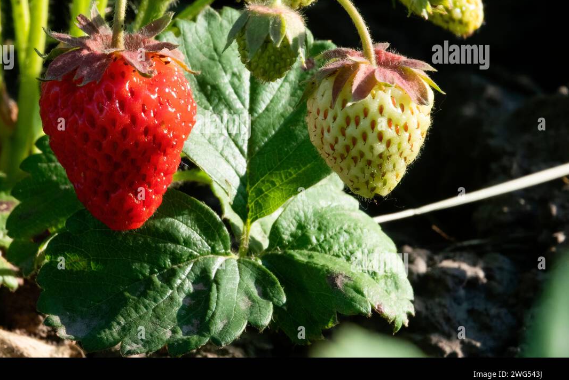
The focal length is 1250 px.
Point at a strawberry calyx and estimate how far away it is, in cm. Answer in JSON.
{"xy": [104, 50], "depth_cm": 23.4}
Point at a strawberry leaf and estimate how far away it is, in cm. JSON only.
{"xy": [154, 281], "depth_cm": 25.4}
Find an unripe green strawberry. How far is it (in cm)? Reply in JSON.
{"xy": [369, 116], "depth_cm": 23.7}
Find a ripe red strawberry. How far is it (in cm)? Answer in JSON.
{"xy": [118, 118], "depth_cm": 23.4}
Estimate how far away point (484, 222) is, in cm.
32.7
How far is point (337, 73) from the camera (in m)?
0.242
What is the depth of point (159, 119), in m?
0.237
